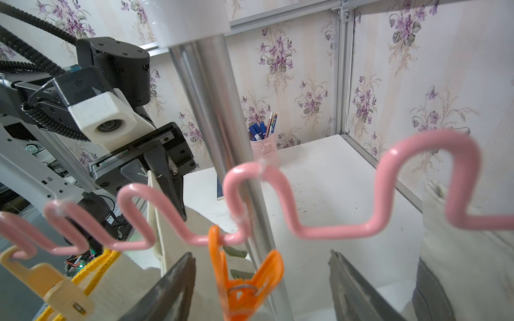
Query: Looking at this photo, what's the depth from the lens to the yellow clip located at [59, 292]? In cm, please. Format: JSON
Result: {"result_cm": 12.4}
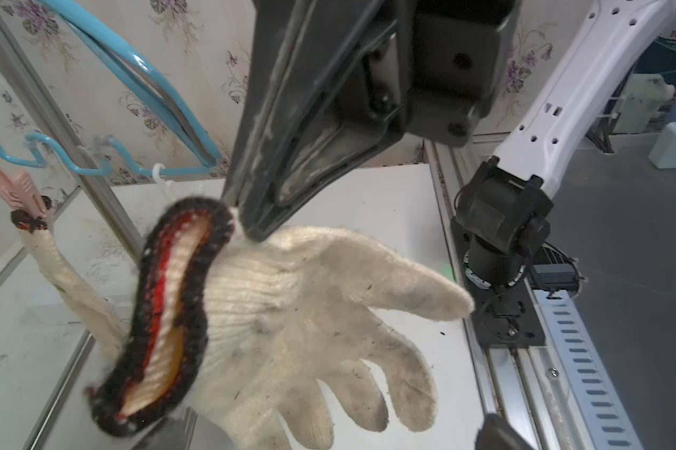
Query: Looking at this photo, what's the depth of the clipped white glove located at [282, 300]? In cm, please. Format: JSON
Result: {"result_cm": 13.2}
